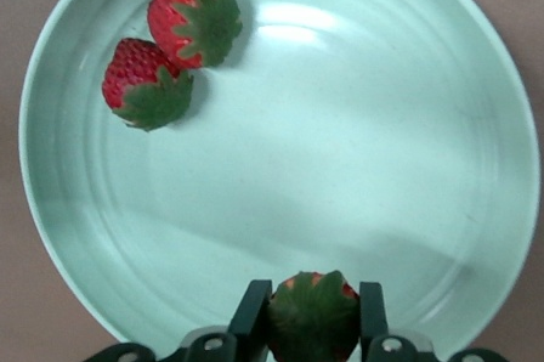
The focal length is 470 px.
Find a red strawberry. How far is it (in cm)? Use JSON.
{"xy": [147, 89], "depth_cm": 16.8}
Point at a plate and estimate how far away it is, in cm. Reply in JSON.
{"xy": [357, 142], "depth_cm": 19.0}
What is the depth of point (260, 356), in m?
0.14
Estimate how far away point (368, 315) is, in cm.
13.6
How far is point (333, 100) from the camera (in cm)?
18.7
